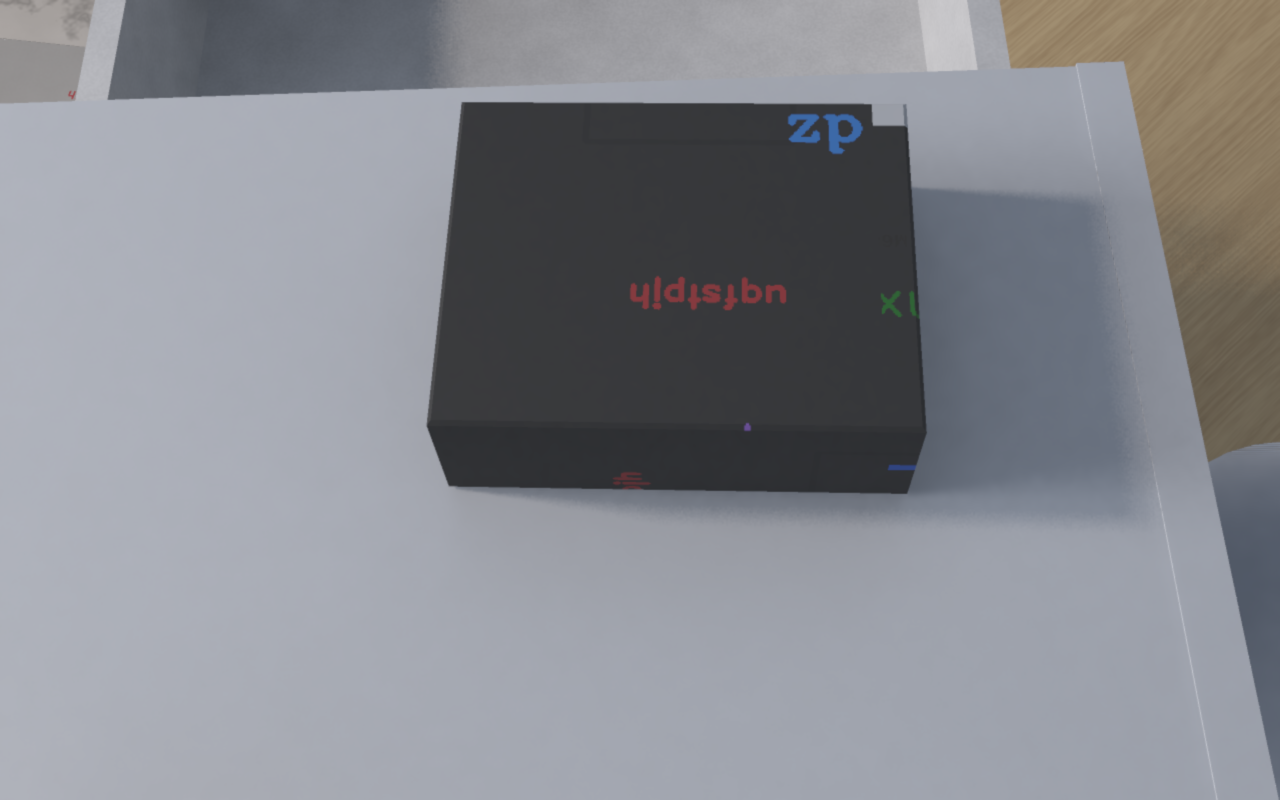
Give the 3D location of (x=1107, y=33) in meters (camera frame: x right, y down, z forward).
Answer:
(0.240, -0.188, 0.761)

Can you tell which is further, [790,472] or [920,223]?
[920,223]

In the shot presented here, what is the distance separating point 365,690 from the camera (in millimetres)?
269

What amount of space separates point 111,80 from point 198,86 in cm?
6.8

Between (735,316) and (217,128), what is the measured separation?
0.438 ft

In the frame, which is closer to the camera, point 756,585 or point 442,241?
point 756,585

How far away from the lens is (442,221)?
0.32 metres

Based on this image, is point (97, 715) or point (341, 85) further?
point (341, 85)

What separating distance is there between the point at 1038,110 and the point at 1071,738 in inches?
5.43

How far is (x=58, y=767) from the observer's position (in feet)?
0.87

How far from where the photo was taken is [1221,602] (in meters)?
0.27

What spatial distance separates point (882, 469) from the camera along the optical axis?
27.2cm

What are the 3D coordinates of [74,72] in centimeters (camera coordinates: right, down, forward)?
(-20.3, -11.8, 53.1)

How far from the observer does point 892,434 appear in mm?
259

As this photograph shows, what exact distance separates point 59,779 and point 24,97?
0.34m

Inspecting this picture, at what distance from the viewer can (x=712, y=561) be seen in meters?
0.28

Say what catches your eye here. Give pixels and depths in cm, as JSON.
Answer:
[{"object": "box", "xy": [680, 299], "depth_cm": 27.1}]

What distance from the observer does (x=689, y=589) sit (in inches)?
10.85
